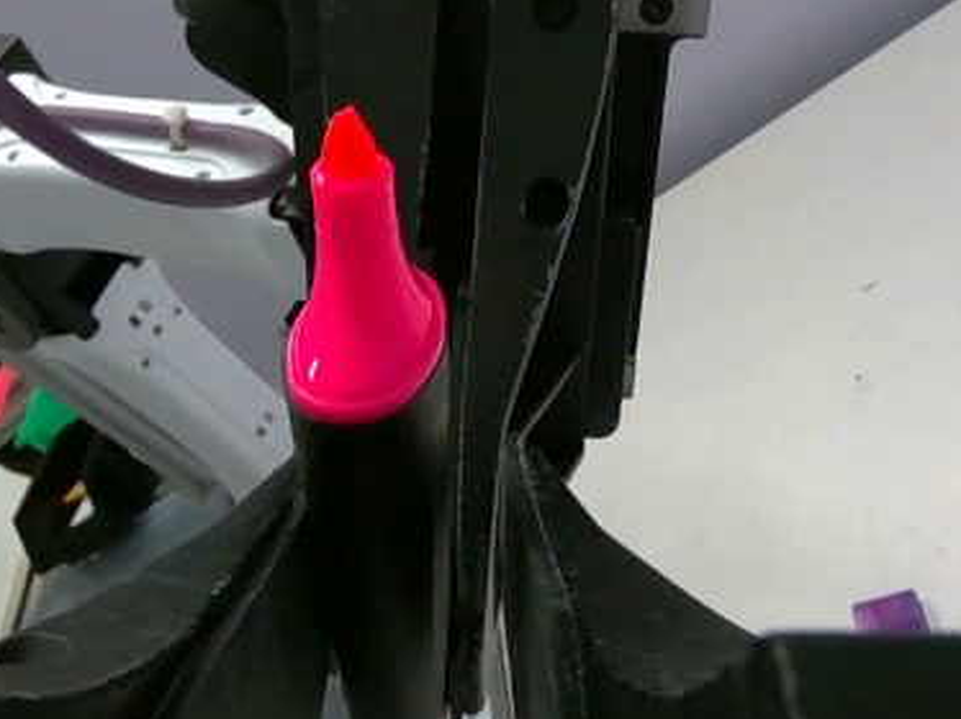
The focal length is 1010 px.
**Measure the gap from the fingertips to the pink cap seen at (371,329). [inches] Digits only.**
2.1

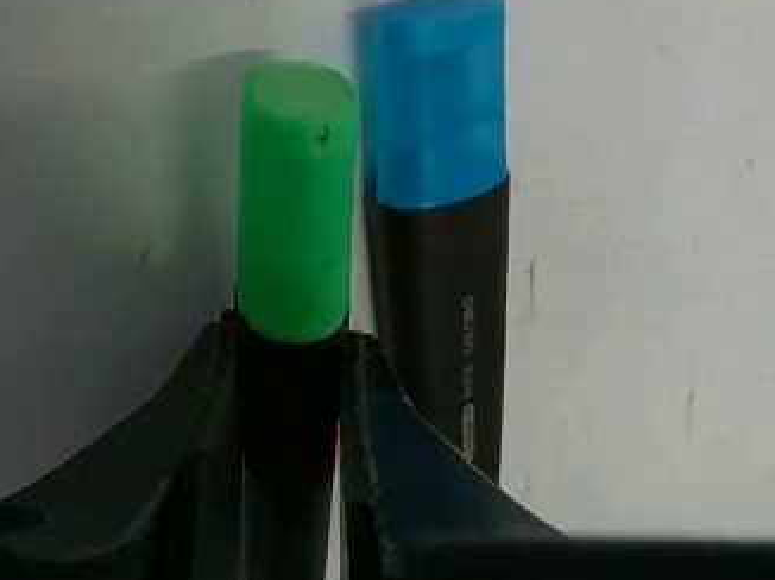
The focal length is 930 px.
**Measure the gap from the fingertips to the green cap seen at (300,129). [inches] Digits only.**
1.8

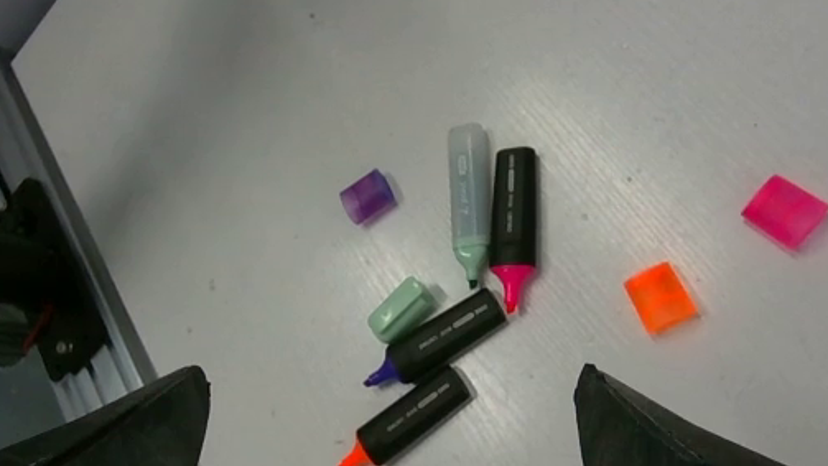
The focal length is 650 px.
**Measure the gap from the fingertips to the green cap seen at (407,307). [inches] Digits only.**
9.8

